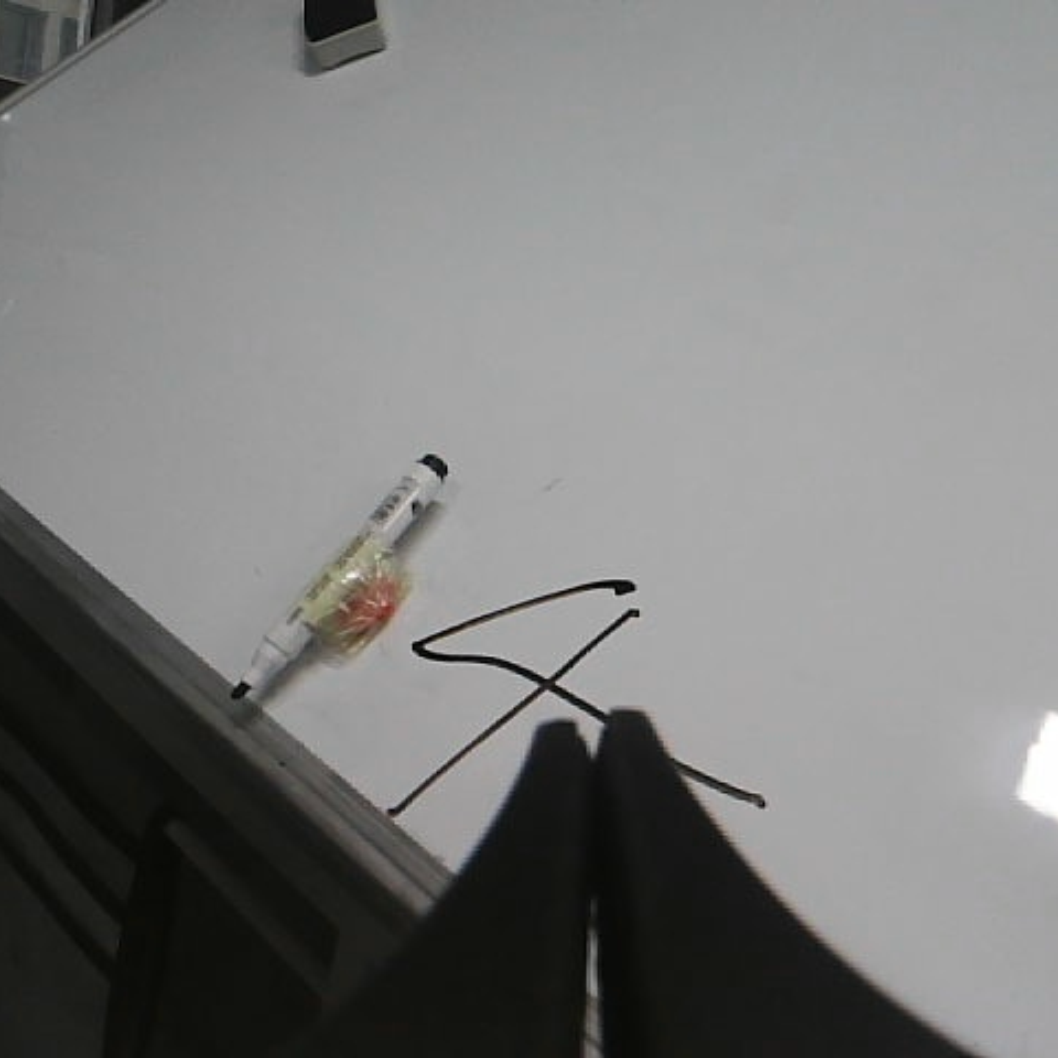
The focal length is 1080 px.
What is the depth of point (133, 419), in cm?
58.7
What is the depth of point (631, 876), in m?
0.08
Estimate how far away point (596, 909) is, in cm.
9.5
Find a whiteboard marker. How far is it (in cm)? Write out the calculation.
Pixel: (344, 574)
Edges: (235, 698), (442, 461)
Apparent size = sqrt((442 - 235)**2 + (698 - 461)**2) = 315 px
Real size ~ 13.4 cm
Depth = focal length * real size / apparent size = 1080 * 13.4 / 315 = 45.9 cm
